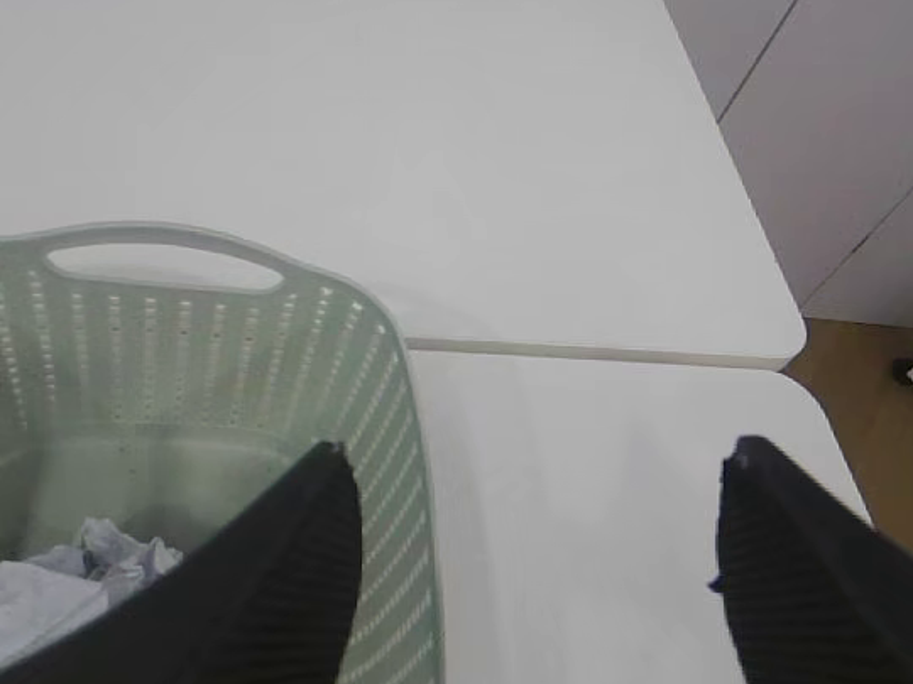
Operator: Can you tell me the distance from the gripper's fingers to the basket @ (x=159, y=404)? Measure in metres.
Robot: 0.234 metres in a straight line.
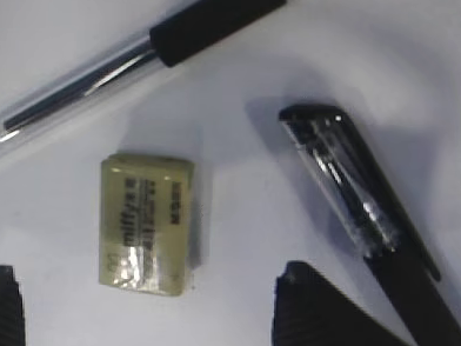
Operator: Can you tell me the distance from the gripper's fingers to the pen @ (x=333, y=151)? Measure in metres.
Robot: 0.050 metres in a straight line.
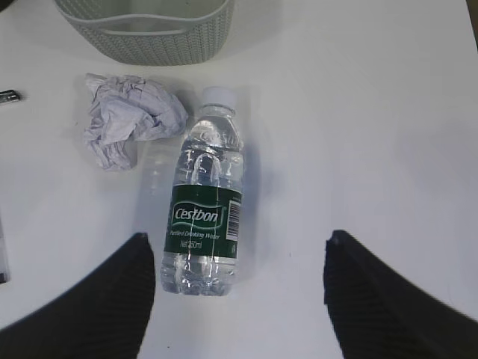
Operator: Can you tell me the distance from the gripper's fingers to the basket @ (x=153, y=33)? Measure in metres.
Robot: 0.234 metres in a straight line.
